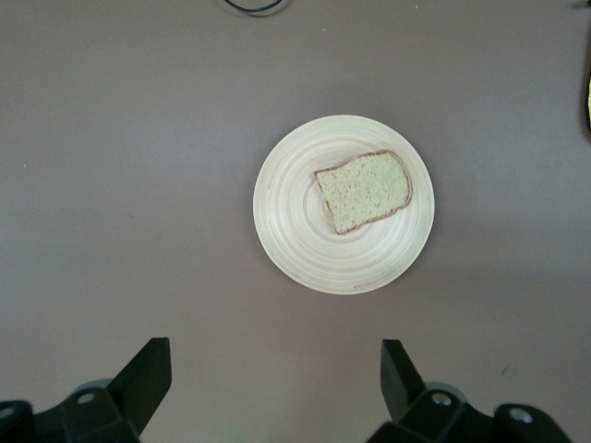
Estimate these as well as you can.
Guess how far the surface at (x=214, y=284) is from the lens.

68.8 centimetres.

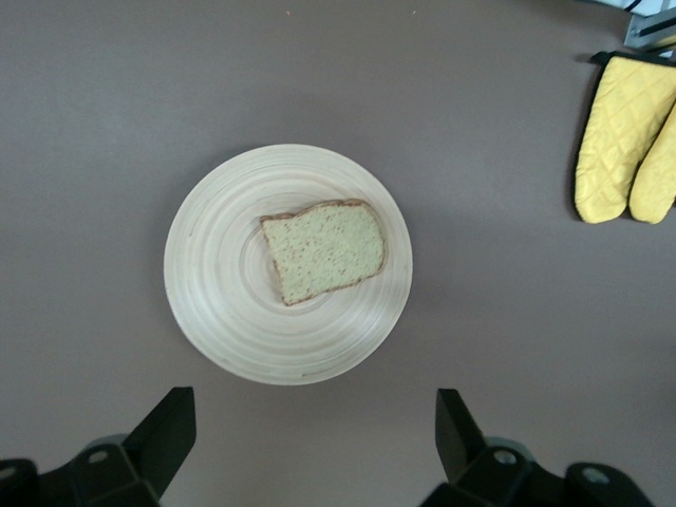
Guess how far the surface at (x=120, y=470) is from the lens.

9.9 centimetres.

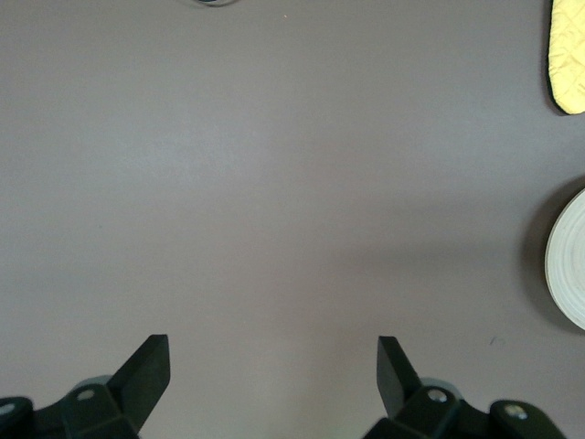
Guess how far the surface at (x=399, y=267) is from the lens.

63.8 centimetres.

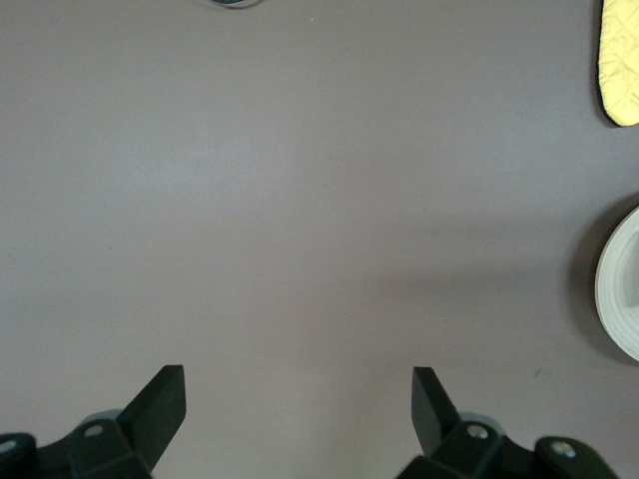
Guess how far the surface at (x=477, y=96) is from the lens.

59.6 centimetres.

